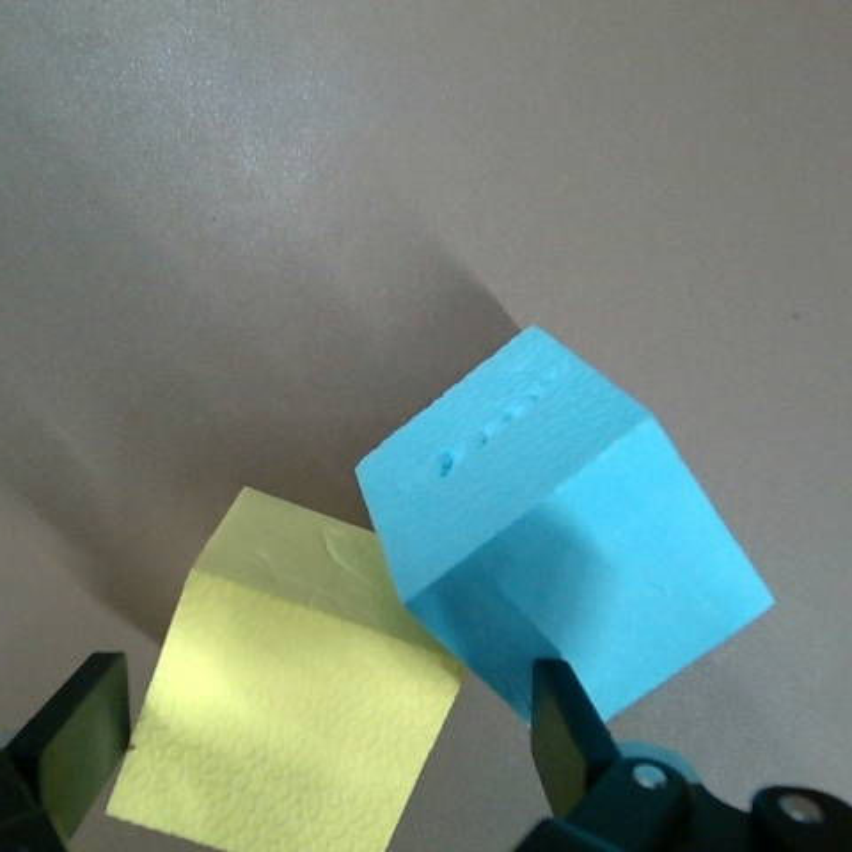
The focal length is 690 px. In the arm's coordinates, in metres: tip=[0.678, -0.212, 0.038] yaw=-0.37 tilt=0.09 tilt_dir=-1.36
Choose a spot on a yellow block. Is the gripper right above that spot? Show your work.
Yellow block: at (290, 719)
Where the gripper would land: (331, 693)
Offset right in the picture ≈ -0.008 m
Offset up in the picture ≈ 0.008 m (as if seen from straight overhead; perspective puts the point's pixel below the landing spot)
Picture right, in the arm's axes = (cos(yaw), sin(yaw)) = (cos(-0.37), sin(-0.37)) = (0.932, -0.362)
Picture up, in the arm's axes = (-sin(yaw), cos(yaw)) = (0.362, 0.932)
Move = offset right · picture right + offset up · picture up = -0.008 · (0.932, -0.362) + 0.008 · (0.362, 0.932) = (-0.005, 0.010) m
Goal = tip + move = (0.678, -0.212) + (-0.005, 0.010) = (0.673, -0.202) m
Distance to move = √((-0.005)² + 0.010²) = 0.011 m
Lined up (within 0.02 m)? 0.011 < 0.02, so yes
